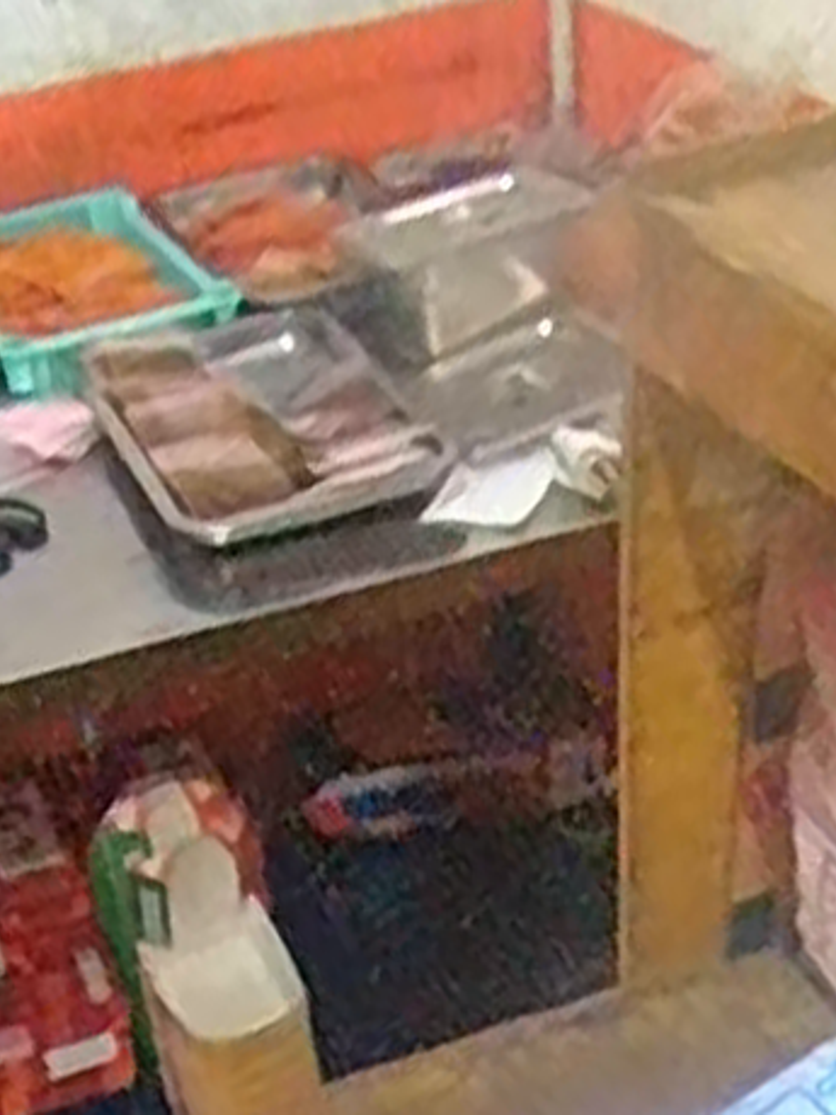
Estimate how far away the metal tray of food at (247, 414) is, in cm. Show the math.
Edges: (85, 357), (454, 461)
Physical span: about 27.3 cm
Span in the image = sqrt((454 - 85)^2 + (461 - 357)^2) = 383 px
Focal length: about 1850 px
Distance from the camera = focal length * physical span / span in the image = 1850 * 27.3 / 383 = 131.9 cm
